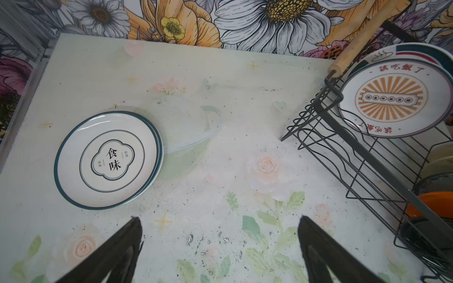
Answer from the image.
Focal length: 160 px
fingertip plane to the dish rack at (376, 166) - 13 centimetres
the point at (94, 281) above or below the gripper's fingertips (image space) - below
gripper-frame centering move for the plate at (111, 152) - left 22 centimetres; down 8 centimetres
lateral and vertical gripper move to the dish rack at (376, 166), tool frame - right 23 centimetres; down 5 centimetres
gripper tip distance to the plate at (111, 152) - 32 centimetres
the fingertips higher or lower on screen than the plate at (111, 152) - lower
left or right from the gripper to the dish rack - right
